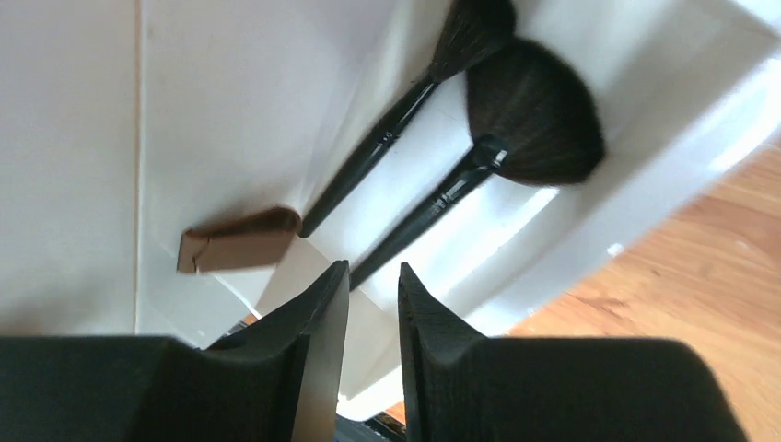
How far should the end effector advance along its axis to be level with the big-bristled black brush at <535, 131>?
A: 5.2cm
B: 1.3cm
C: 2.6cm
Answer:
A: 5.2cm
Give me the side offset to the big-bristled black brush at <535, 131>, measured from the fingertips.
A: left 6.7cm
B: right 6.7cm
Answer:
B: right 6.7cm
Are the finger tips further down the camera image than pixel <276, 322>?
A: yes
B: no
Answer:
B: no
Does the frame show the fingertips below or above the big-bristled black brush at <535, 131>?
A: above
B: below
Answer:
B: below
